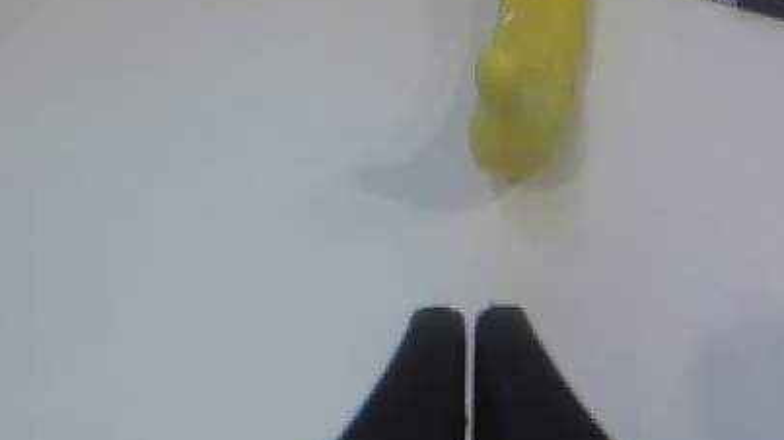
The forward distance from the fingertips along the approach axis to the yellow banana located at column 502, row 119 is 0.208 metres.
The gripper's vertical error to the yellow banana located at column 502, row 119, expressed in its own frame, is 0.044 metres down.
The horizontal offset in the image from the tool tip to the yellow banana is 0.015 metres right.
